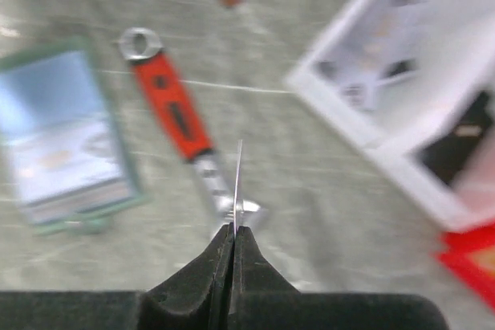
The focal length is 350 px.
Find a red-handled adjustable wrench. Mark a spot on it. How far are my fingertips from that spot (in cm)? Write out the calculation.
Where the fingertips would meet: at (235, 235), depth ≈ 14.9 cm
Red-handled adjustable wrench: at (156, 74), depth ≈ 32.1 cm
Ahead = object depth − fingertip depth = 32.1 − 14.9 = 17.2 cm
Right of the fingertips ≈ -8.0 cm
Down from the fingertips ≈ -12.7 cm
Straight-line distance = √(ahead² + right² + down²) = √(17.2² + (-8.0)² + (-12.7)²) = 22.8 cm
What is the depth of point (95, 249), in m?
0.338
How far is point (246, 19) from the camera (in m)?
0.345
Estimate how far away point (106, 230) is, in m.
0.339
